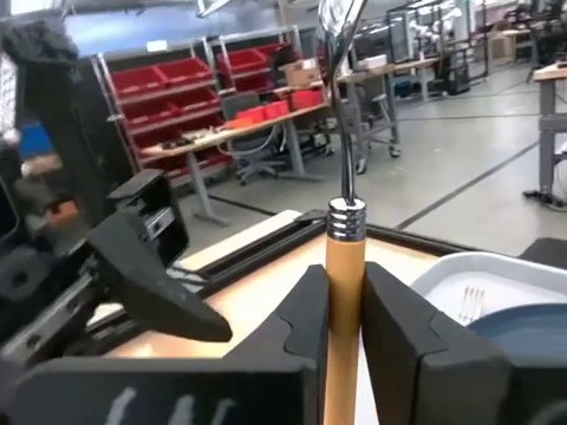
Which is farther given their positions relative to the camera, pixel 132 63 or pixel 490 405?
pixel 132 63

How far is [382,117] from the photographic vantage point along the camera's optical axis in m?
3.969

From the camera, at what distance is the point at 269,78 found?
13.994 feet

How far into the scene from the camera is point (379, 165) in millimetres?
3734

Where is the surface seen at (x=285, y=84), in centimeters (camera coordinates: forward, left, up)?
(411.0, -2.3, 137.6)

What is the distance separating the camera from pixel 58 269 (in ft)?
0.578

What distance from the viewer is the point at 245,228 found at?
295.8 centimetres

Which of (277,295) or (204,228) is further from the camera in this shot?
(204,228)

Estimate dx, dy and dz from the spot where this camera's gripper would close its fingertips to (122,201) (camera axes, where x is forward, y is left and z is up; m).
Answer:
(0.096, 0.100, 0.025)

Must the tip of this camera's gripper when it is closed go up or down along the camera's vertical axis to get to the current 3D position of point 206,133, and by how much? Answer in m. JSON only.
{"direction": "up", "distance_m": 0.698}

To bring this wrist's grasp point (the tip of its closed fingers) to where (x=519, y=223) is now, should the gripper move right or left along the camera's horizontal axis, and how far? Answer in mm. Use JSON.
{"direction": "right", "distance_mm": 1379}

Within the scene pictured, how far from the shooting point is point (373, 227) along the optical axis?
68.3cm

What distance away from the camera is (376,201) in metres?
2.910

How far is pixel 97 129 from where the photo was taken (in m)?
3.436

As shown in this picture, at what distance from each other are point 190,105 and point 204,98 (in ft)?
0.559

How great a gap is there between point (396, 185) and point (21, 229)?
3.154m

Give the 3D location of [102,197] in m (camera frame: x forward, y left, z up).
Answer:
(0.204, 0.095, 0.008)

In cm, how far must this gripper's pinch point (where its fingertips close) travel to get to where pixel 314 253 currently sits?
55.7

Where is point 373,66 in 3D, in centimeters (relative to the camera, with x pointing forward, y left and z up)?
(361.8, -86.7, 139.6)

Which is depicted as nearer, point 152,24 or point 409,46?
point 152,24

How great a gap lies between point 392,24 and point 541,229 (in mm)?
3385

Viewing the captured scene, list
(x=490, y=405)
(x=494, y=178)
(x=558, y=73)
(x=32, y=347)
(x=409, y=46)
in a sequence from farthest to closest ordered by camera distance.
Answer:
1. (x=409, y=46)
2. (x=494, y=178)
3. (x=558, y=73)
4. (x=32, y=347)
5. (x=490, y=405)

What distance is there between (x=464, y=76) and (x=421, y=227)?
12.581 ft

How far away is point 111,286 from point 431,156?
12.626 ft

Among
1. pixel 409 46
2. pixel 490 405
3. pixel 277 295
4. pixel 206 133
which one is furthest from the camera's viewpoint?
pixel 409 46

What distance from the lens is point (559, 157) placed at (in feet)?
7.769

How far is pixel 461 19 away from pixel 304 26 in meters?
2.245
